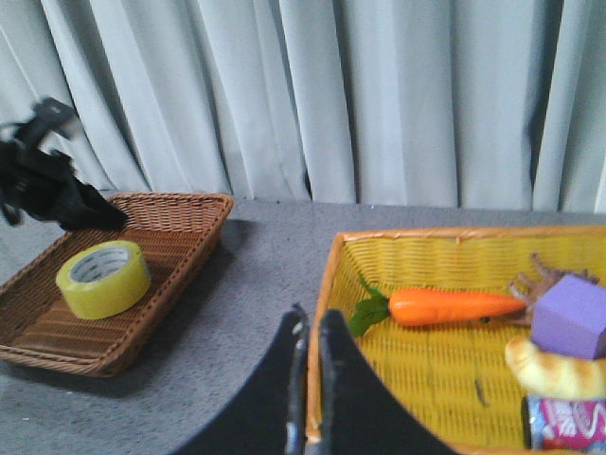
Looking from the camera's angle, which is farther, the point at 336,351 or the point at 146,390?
the point at 146,390

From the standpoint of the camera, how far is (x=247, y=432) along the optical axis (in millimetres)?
66

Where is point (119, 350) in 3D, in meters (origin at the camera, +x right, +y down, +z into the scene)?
(-0.197, 0.140, 0.491)

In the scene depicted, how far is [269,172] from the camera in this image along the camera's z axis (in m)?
0.790

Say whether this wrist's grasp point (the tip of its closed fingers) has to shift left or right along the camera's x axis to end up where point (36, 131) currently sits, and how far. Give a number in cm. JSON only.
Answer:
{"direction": "left", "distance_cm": 26.7}

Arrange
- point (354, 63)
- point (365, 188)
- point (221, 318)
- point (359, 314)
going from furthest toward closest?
point (365, 188), point (354, 63), point (221, 318), point (359, 314)

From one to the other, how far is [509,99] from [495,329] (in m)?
0.305

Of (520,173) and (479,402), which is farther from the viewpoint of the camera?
(520,173)

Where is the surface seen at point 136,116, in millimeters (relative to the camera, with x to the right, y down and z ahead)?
(-297, -177, 815)

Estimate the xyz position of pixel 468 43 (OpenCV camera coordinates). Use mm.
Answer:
(209, -225, 604)

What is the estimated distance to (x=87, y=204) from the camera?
19.91 inches

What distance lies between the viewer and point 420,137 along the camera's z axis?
683 mm

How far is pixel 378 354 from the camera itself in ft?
1.651

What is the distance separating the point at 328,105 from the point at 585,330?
1.445 ft

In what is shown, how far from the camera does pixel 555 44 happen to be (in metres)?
0.571

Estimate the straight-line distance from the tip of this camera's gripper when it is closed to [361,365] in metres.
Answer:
0.033

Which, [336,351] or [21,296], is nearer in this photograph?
[336,351]

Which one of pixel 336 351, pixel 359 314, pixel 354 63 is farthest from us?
pixel 354 63

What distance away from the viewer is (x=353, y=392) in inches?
3.03

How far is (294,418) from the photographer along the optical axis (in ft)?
0.277

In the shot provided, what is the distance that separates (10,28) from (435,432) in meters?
0.861

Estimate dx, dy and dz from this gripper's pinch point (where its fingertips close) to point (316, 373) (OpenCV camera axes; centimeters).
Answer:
(0.9, 11.3, 31.7)

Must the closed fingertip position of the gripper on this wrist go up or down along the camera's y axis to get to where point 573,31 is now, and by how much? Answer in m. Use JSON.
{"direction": "up", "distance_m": 0.247}

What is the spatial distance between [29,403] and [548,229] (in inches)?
24.55

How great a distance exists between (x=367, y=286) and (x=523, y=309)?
16.8cm

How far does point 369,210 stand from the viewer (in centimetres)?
76.0
